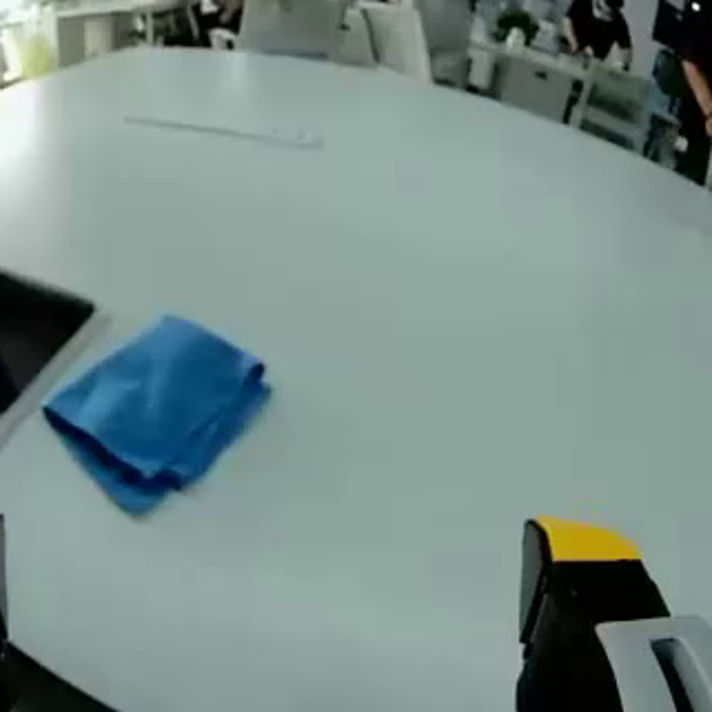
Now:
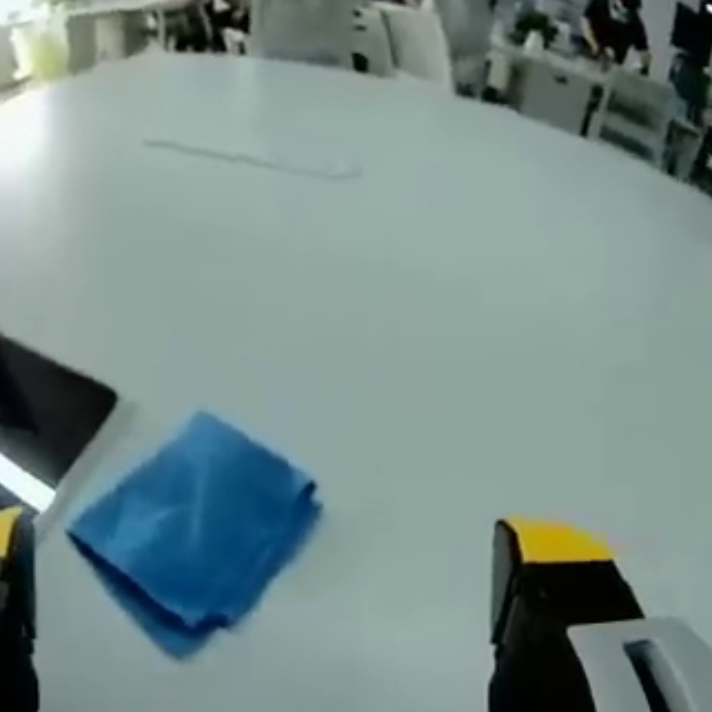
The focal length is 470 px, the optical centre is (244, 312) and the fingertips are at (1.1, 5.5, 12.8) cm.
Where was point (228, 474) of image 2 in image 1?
[187, 357]
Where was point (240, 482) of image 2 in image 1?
[197, 363]
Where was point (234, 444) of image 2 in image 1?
[193, 336]
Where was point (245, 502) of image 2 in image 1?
[200, 379]
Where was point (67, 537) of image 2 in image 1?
[42, 413]
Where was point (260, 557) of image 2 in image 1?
[212, 423]
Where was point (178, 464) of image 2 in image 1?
[144, 352]
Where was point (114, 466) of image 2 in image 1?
[88, 357]
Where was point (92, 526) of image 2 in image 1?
[65, 400]
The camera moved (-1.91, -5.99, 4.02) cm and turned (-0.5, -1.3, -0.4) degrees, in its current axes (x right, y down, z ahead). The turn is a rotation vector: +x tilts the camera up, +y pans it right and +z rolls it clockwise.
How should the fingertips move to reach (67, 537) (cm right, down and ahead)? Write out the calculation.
Same point in image 1: (42, 413)
Lens distortion: too large to triangulate
Depth by eye ≈ 21.3 cm
Right of the camera ≈ -9.3 cm
Down from the camera ≈ 11.8 cm
From the fingertips = (right, down, depth) − fingertips = (-9.3, 11.8, 21.3) − (1.1, 5.5, 12.8) = (-10.4, 6.3, 8.5) cm
Would closing now pinch that exact spot? no
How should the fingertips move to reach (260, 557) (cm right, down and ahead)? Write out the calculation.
Same point in image 1: (212, 423)
Lens distortion: too large to triangulate
Depth by eye ≈ 20.3 cm
Right of the camera ≈ 0.8 cm
Down from the camera ≈ 11.7 cm
From the fingertips = (right, down, depth) − fingertips = (0.8, 11.7, 20.3) − (1.1, 5.5, 12.8) = (-0.3, 6.2, 7.5) cm
Would closing now pinch that exact spot? no
